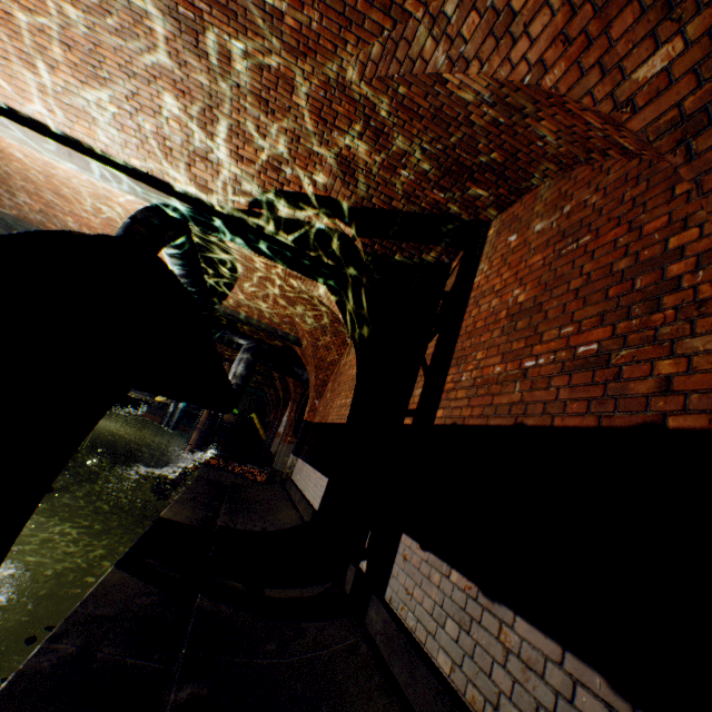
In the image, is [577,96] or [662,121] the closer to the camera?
[662,121]

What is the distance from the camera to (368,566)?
11.9ft

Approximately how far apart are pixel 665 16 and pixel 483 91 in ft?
3.93

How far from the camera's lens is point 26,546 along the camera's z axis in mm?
13477

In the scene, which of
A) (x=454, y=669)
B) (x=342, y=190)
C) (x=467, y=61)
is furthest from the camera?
(x=342, y=190)

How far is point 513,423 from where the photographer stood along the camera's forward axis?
2492mm

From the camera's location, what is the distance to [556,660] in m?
1.61

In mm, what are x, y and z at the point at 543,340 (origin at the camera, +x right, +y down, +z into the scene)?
(1339, -107, 2543)

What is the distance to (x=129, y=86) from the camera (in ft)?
13.2

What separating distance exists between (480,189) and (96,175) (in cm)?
551

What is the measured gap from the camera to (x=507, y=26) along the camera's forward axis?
2.15m

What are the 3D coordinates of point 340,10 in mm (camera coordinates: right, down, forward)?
(-112, -2575, 2654)

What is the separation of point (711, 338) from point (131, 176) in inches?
252

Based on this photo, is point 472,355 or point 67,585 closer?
point 472,355

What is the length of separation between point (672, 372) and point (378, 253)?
3766mm

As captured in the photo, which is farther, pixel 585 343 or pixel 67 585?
pixel 67 585

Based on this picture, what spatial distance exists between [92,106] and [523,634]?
21.7 feet

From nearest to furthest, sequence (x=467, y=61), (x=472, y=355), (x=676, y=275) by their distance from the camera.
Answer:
1. (x=676, y=275)
2. (x=467, y=61)
3. (x=472, y=355)

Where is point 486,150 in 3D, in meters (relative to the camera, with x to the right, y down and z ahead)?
(1.21, -1.90, 3.30)

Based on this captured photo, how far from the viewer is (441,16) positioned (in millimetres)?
2387

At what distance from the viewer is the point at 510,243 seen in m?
3.58

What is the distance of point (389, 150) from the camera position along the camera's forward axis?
374 cm

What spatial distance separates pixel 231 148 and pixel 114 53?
1.36m
